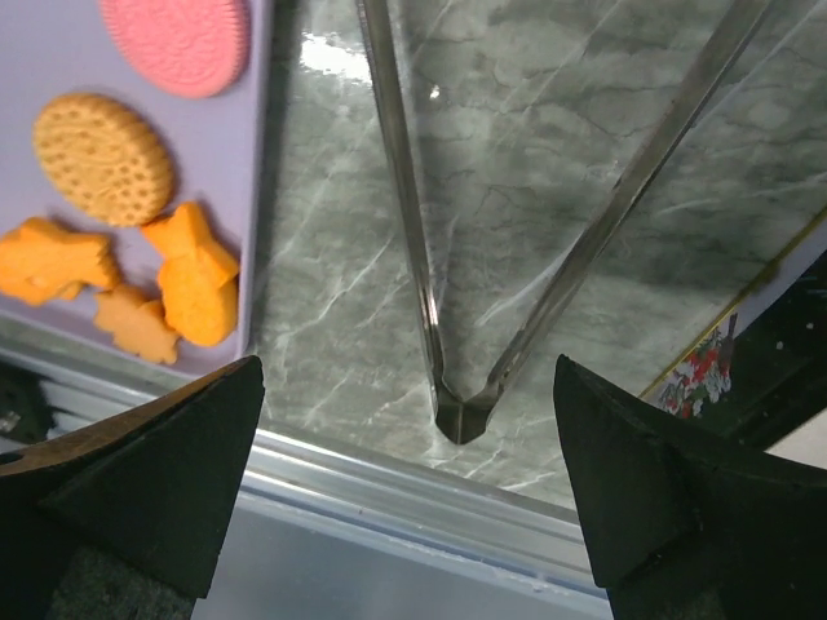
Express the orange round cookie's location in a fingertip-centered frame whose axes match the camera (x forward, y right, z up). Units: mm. (25, -106, 71)
